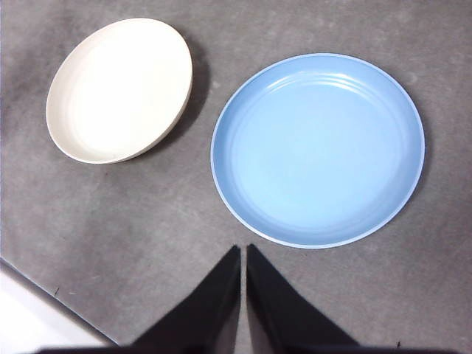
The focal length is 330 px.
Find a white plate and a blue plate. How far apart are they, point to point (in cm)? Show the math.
White plate: pixel (120, 88), depth ≈ 43.3 cm
Blue plate: pixel (318, 140), depth ≈ 34.0 cm
Offset in the image plane ≈ 24.8 cm
Depth offset = 43.3 - 34.0 = 9.3 cm
Distance = √(offset in the image plane² + depth offset²) = √(24.8² + 9.3²) = 26.5 cm
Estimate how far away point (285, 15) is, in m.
0.405
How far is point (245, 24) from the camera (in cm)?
41.7
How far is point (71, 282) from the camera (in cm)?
37.1
